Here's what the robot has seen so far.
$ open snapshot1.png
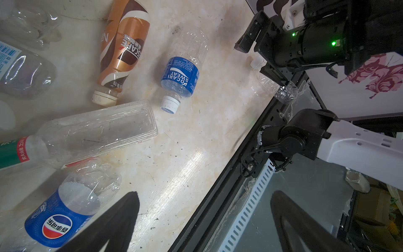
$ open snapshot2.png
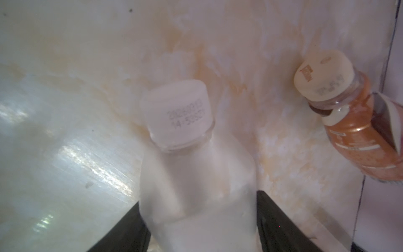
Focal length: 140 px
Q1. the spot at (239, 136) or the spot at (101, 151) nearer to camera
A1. the spot at (101, 151)

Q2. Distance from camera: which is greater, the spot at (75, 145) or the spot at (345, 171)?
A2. the spot at (345, 171)

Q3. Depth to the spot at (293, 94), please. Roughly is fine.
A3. 13 cm

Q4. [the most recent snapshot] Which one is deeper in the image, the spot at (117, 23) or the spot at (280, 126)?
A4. the spot at (280, 126)

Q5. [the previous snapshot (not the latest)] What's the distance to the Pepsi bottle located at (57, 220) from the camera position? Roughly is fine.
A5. 16 cm

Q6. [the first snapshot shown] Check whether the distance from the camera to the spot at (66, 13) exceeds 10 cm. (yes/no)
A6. yes

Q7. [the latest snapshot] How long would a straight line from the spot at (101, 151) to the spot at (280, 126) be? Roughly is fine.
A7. 15 cm

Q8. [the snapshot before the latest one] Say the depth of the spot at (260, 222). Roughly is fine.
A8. 36 cm

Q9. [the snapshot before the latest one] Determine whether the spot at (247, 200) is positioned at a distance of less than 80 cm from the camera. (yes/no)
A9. yes

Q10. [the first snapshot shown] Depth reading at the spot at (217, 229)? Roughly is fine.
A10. 31 cm

